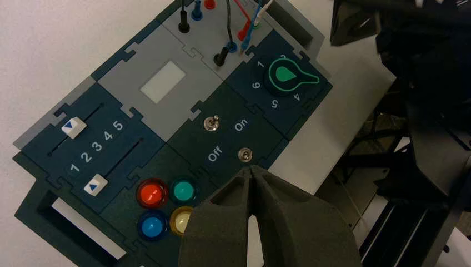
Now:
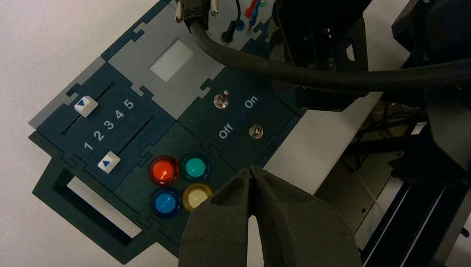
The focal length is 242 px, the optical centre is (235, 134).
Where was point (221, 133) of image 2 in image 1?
[211, 156]
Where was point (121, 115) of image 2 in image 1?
[110, 137]
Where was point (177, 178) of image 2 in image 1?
[165, 201]
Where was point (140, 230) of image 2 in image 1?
[125, 253]
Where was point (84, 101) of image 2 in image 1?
[71, 123]
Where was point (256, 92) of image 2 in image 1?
[247, 115]
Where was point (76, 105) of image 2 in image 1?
[64, 127]
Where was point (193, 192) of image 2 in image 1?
[180, 216]
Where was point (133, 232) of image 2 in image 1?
[118, 254]
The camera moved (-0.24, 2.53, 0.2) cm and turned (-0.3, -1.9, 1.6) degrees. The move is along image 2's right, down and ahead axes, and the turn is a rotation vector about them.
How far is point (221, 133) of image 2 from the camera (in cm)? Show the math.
In image 1: (211, 156)
Lens distortion: small
Without the rotation = (211, 156) rotated by (0.3, 1.9, -1.6) degrees = (220, 155)
Disparity in y = 155 − 133 = 22 px
Pixels from centre = 155 − 134 = 21 px
Depth = (focal length × move down − pixels from centre × move ahead) ÷ disparity = (242 × 2.53 − 21 × 0.2) ÷ 22 = (612.26 − 4.2) ÷ 22 = 608.06 ÷ 22 = 27.6 cm
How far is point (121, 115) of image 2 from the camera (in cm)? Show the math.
In image 1: (110, 137)
Lens distortion: small
Without the rotation = (110, 137) rotated by (0.3, 1.9, -1.6) degrees = (120, 139)
Disparity in y = 139 − 115 = 24 px
Pixels from centre = 139 − 134 = 5 px
Depth = (focal length × move down − pixels from centre × move ahead) ÷ disparity = (242 × 2.53 − 5 × 0.2) ÷ 24 = (612.26 − 1) ÷ 24 = 611.26 ÷ 24 = 25.5 cm
